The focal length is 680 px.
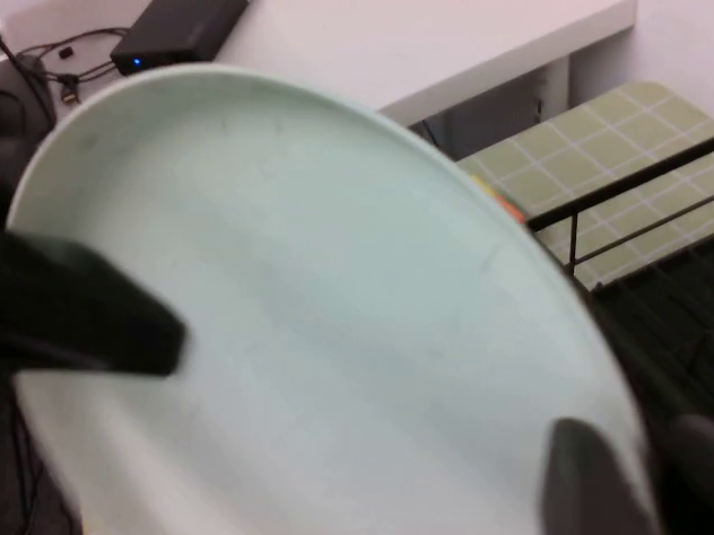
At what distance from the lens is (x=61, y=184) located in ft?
0.562

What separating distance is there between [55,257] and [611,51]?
680 millimetres

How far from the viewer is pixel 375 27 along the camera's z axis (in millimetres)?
739

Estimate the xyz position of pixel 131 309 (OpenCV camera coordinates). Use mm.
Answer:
(-60, 11, 183)

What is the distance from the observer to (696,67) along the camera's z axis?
647mm

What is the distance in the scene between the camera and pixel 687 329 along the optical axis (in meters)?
0.443

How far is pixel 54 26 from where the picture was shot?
3.204 feet

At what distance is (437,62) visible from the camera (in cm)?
67.3

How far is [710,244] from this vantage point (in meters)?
0.489

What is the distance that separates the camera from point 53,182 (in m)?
0.171

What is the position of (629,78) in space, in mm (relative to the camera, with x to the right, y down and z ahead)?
(270, -187, 689)

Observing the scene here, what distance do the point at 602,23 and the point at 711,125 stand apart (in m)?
0.166

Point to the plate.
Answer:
(313, 314)

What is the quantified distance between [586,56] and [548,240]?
0.987 feet

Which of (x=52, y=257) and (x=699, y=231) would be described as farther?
(x=699, y=231)

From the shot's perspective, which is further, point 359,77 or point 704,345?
point 359,77

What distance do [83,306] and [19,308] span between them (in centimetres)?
1.5

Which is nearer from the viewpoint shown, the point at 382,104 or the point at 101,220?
the point at 101,220
